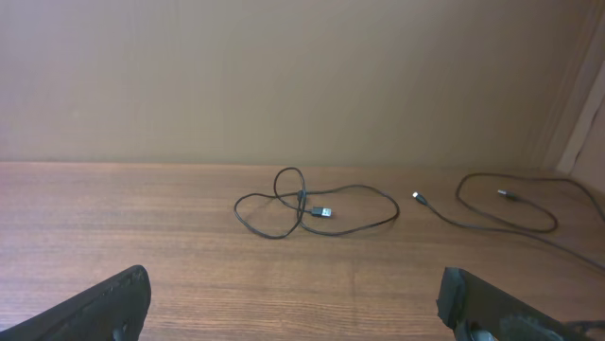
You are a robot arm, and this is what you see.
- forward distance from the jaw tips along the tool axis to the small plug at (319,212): 328 mm.
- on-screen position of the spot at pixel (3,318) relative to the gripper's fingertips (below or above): Below.
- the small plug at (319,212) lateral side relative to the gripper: Right.
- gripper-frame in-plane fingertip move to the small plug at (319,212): Right: 29 mm, down: 182 mm.
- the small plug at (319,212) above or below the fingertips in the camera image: Above.
